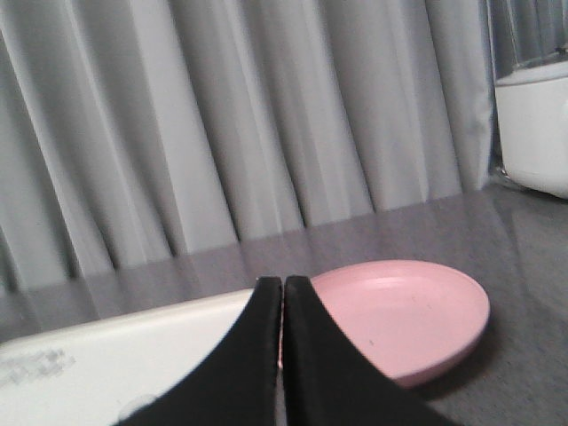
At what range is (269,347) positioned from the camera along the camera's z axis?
8.2cm

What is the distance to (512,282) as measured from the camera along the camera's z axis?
17.30 inches

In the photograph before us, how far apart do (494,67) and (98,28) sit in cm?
66.2

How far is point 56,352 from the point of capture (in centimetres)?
53.2

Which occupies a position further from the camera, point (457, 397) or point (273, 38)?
point (273, 38)

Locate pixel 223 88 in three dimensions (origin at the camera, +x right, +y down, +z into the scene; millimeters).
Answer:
(-109, -200, 784)

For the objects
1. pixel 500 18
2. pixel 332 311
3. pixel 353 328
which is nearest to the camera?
pixel 353 328

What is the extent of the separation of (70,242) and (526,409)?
2.738 feet

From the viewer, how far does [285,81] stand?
2.544ft

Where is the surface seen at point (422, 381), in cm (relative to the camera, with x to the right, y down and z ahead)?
(9.9, 13.0, 31.8)

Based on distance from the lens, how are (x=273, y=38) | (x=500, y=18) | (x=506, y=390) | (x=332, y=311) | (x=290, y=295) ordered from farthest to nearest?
1. (x=273, y=38)
2. (x=500, y=18)
3. (x=332, y=311)
4. (x=506, y=390)
5. (x=290, y=295)

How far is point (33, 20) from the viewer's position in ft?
2.533

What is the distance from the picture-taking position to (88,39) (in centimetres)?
75.3

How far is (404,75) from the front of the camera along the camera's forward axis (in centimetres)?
74.5

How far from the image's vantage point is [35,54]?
78.2 centimetres

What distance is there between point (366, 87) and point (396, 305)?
0.451m

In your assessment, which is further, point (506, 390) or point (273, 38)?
point (273, 38)

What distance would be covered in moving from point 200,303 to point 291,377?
0.480m

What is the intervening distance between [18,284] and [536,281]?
920 mm

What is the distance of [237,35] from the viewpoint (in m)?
0.732

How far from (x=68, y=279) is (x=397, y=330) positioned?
0.718 metres

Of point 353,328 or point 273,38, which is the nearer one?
point 353,328

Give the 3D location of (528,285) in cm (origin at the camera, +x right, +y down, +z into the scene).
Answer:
(23.6, 8.2, 42.8)

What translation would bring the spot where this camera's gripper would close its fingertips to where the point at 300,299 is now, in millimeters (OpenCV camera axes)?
(4, -7, -19)

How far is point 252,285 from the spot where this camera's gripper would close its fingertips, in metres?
0.491

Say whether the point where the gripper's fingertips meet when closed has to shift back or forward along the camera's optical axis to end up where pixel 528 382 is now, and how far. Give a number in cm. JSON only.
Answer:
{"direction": "forward", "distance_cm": 18.5}

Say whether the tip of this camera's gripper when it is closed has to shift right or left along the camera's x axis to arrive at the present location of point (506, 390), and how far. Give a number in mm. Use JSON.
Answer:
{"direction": "right", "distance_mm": 152}
